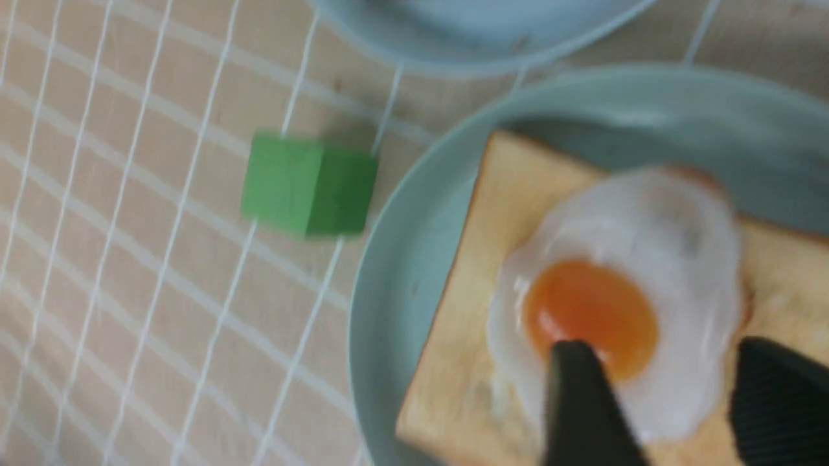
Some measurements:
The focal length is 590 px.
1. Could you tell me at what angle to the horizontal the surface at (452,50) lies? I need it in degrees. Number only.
51
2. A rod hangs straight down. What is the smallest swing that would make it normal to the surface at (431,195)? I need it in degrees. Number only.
55
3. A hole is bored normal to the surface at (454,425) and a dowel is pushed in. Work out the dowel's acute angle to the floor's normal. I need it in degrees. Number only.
1
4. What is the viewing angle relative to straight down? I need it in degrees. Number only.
31
